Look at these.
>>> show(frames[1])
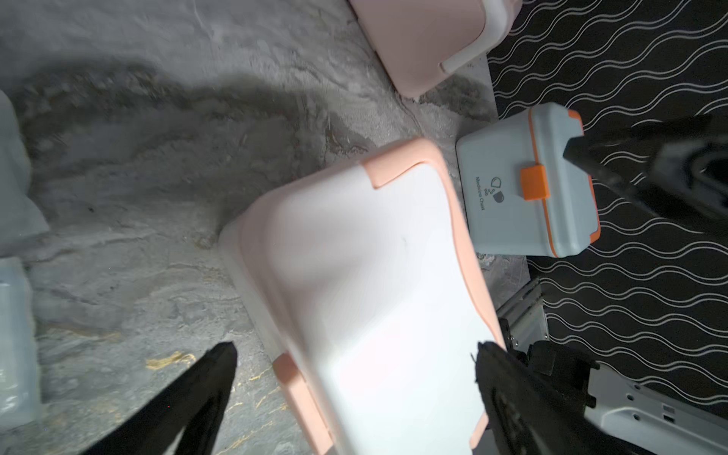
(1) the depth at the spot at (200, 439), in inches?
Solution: 3.1
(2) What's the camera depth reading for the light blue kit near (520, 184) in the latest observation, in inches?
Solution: 15.5
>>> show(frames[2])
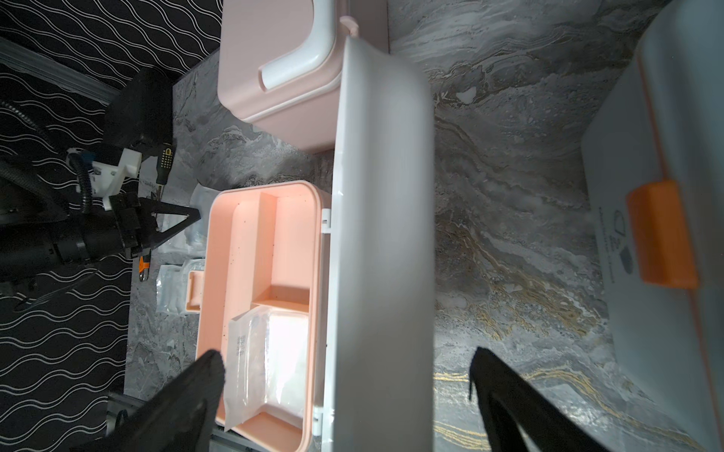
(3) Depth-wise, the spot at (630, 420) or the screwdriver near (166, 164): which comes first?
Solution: spot at (630, 420)
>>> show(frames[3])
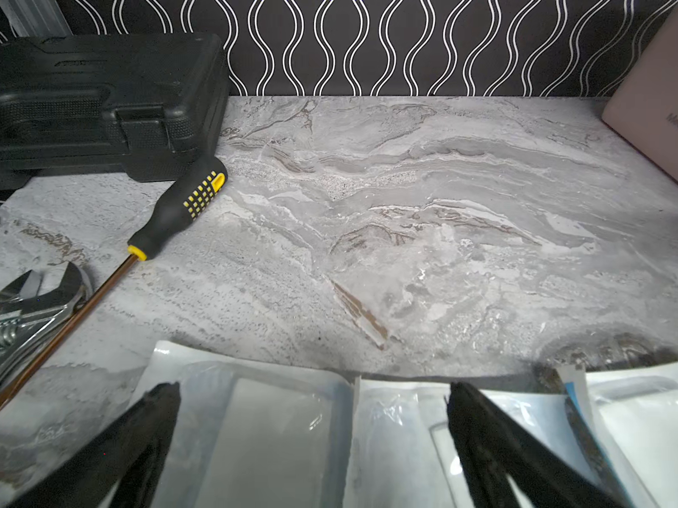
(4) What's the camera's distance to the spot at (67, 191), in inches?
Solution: 8.9
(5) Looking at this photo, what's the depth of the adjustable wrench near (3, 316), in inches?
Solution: 5.7
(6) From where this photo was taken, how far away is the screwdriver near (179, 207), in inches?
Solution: 7.7
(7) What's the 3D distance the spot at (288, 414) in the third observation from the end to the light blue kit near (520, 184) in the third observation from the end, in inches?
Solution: 16.5
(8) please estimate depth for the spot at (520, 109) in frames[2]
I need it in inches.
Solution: 10.5
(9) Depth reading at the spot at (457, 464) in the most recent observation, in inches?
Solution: 5.3
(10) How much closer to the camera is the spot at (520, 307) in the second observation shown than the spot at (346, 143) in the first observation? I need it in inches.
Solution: 3.4
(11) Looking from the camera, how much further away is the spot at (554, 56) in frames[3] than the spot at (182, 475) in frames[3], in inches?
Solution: 9.7
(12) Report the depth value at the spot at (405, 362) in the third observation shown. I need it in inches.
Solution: 6.5
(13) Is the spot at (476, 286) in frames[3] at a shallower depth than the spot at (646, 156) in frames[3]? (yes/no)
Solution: yes
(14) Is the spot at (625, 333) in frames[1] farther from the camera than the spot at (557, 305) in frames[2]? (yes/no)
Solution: yes
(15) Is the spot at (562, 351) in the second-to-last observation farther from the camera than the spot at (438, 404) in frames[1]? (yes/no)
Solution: yes
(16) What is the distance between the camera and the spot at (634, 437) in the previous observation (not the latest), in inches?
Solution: 8.0
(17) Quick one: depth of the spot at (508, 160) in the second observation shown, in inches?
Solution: 10.5
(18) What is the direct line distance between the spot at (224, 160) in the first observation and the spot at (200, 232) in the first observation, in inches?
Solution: 2.7
